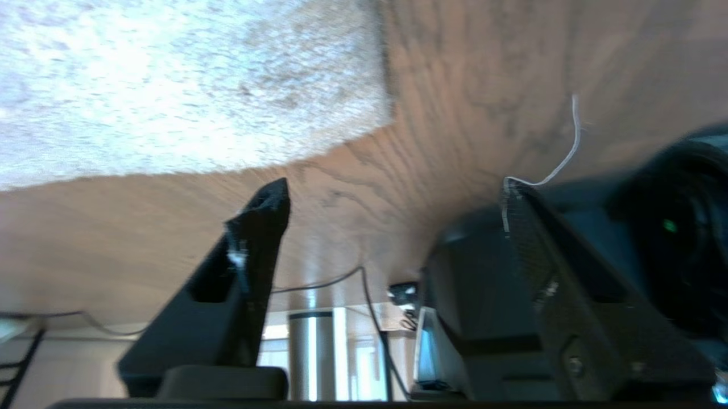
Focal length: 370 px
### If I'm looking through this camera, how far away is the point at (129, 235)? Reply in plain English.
I'd estimate 51.4 cm.

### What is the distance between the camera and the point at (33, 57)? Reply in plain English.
About 19.0 cm.

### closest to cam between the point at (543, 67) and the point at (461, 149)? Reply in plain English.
The point at (543, 67) sits closer.

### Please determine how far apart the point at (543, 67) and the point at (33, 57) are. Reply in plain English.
Estimated: 30.1 cm.

